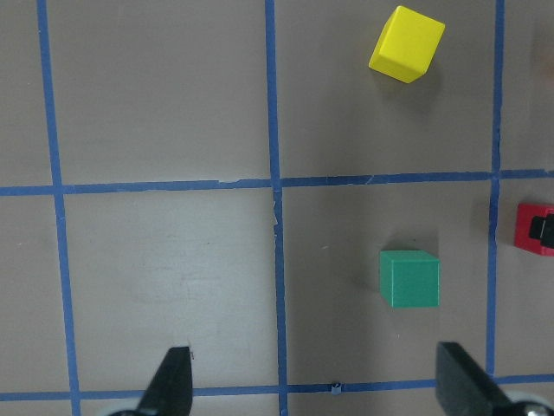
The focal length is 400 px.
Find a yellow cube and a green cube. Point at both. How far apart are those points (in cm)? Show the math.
Yellow cube: at (410, 36), depth ~ 37.6 cm
Green cube: at (409, 272), depth ~ 40.2 cm
Difference across the image ~ 22.6 cm
Depth difference = 40.2 - 37.6 = 2.6 cm
Distance = sqrt(difference across the image**2 + depth difference**2) = sqrt(22.6**2 + 2.6**2) = 22.7 cm
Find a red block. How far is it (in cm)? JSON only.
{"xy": [528, 211], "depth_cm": 43.0}
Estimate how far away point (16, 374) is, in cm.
46.3
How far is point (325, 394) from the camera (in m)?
0.47
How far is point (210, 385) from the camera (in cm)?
46.5
